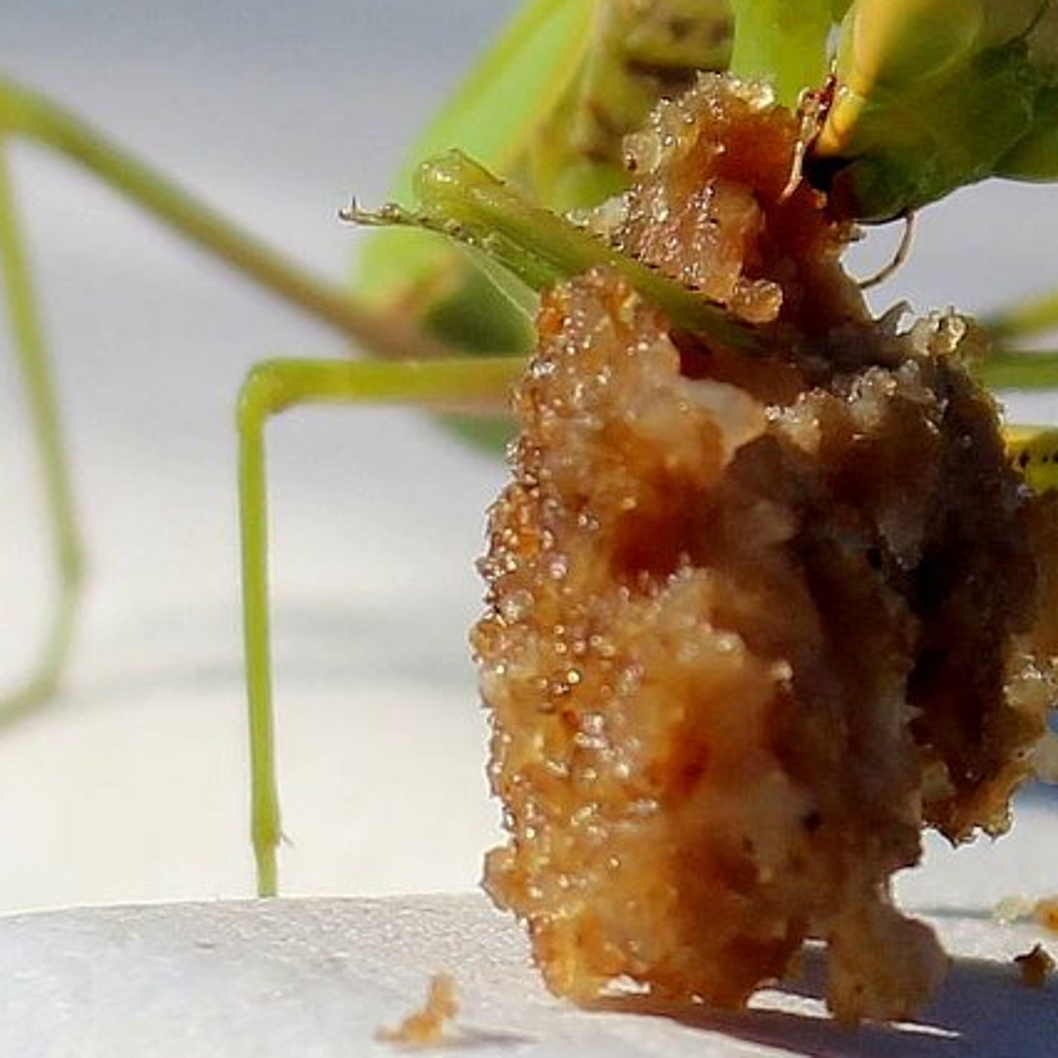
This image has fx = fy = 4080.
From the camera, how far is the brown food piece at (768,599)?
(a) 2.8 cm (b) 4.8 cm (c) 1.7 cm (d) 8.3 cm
(d) 8.3 cm
